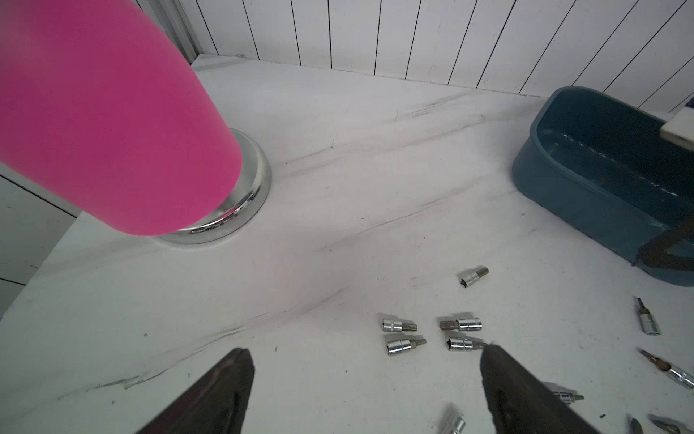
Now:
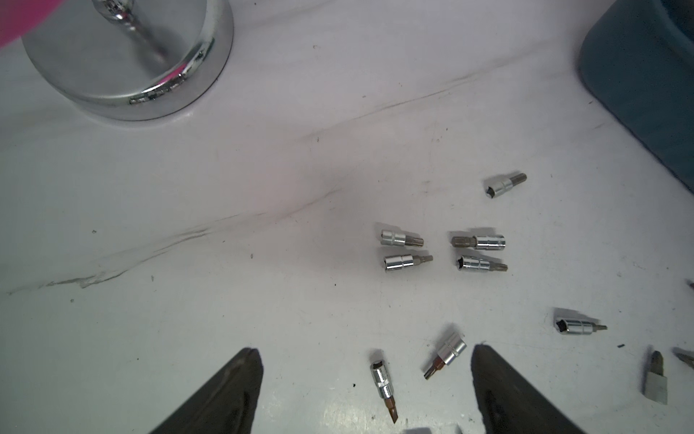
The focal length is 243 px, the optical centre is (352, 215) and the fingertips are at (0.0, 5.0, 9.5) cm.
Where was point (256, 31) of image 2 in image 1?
[286, 180]
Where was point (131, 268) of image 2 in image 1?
[171, 367]
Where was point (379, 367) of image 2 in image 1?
out of view
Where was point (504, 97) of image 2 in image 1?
[462, 214]
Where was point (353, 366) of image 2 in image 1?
out of view
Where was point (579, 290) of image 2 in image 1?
[552, 363]
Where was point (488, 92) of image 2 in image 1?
[450, 210]
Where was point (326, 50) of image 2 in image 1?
[335, 190]
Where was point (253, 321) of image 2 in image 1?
[274, 412]
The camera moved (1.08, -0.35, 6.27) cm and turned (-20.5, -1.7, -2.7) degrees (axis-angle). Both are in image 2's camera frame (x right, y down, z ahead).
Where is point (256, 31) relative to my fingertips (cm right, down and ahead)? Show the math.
Match in image 1: (286, 180)
Lens distortion: small, but non-square pixels can throw off triangulation
Estimated depth ≈ 20.6 cm
Right of the camera ≈ -8.2 cm
Down from the camera ≈ -14.7 cm
Offset = (right, down, depth) − fingertips = (-8.2, -14.7, 20.6) − (0.0, 5.0, 9.5) = (-8.2, -19.7, 11.1) cm
Between the fingers? no
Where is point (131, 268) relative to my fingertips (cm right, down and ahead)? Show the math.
Match in image 1: (171, 367)
Lens distortion: small
Without the rotation = (171, 367) rotated by (20.5, 1.7, 2.7) degrees = (200, 256)
Shift in x = 200 − 131 = 69 px
Pixels from centre = 200 − 352 = -152 px
Depth = (focal length × move right − pixels from centre × move ahead) ÷ shift = (243 × 1.08 − (-152) × 6.27) ÷ 69 = (262.44 − (-953.04)) ÷ 69 = 1215.48 ÷ 69 = 17.6 cm
Right of the camera ≈ -16.1 cm
Down from the camera ≈ 3.6 cm
Offset = (right, down, depth) − fingertips = (-16.1, 3.6, 17.6) − (0.0, 5.0, 9.5) = (-16.1, -1.4, 8.1) cm
Between the fingers? no
